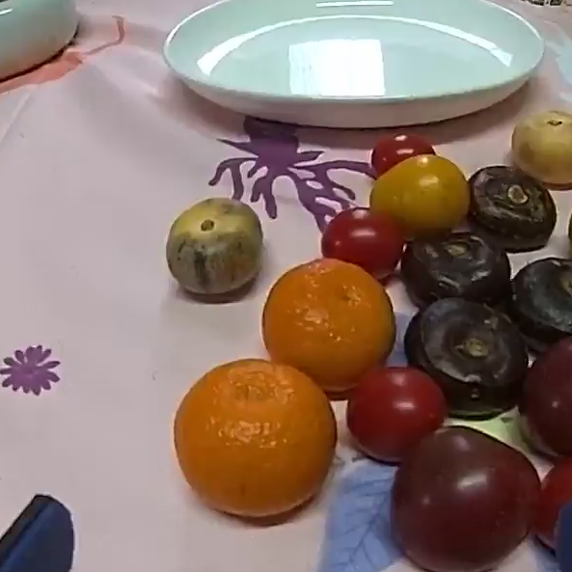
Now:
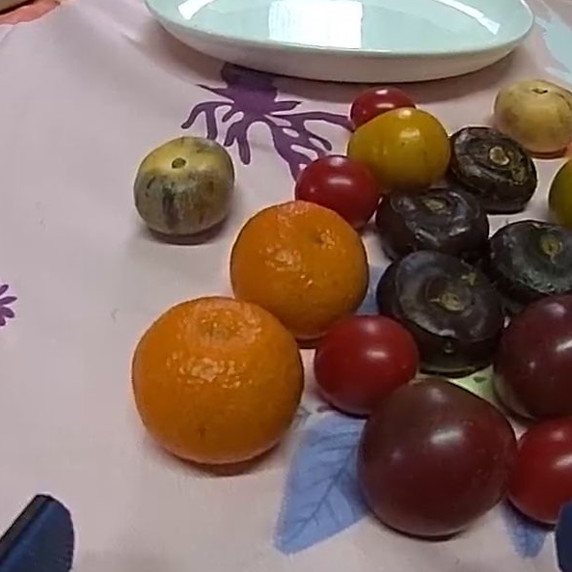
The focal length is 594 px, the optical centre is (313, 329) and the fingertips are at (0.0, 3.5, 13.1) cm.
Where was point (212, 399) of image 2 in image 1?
[250, 458]
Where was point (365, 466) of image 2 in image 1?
[397, 511]
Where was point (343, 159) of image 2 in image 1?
[366, 211]
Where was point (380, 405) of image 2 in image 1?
[410, 454]
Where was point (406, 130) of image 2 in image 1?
[425, 178]
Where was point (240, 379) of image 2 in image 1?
[275, 439]
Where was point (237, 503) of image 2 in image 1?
[278, 552]
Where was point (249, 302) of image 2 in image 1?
[281, 363]
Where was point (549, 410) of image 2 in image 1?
out of view
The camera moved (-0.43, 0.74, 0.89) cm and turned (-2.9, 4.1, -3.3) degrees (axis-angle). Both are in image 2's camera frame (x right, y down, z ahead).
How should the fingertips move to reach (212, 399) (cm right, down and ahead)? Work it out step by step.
Same point in image 1: (250, 458)
Lens distortion: small
Corrected for the turn = (250, 458) rotated by (2.9, -4.1, 3.3) degrees = (201, 423)
Parallax in y = 423 - 399 = 24 px
Pixels from centre = 423 - 329 = 94 px
Depth = (focal length · move down - pixels from centre · move ahead) / parallax = (594 · 0.74 - 94 · 0.89) / 24 = (439.56 - 83.66) / 24 = 355.9 / 24 = 14.8 cm
Right of the camera = (x - centre x) · depth / focal length = (212 - 313) · 14.8 / 594 = -2.5 cm
Down from the camera = (y - centre y) · depth / focal length = (399 - 329) · 14.8 / 594 = 1.7 cm
Offset = (right, down, depth) - fingertips = (-2.5, 1.7, 14.8) - (0.0, 3.5, 13.1) = (-2.5, -1.8, 1.7) cm
Between the fingers? no
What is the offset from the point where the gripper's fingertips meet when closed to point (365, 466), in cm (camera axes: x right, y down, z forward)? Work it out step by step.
Same point in image 1: (397, 511)
Lens distortion: too large to triangulate
Estimated depth ≈ 14.2 cm
Right of the camera = (x - centre x) · depth / focal length = (365 - 313) · 14.2 / 594 = 1.2 cm
Down from the camera = (y - centre y) · depth / focal length = (466 - 329) · 14.2 / 594 = 3.3 cm
Offset = (right, down, depth) - fingertips = (1.2, 3.3, 14.2) - (0.0, 3.5, 13.1) = (1.2, -0.2, 1.1) cm
Between the fingers? maybe
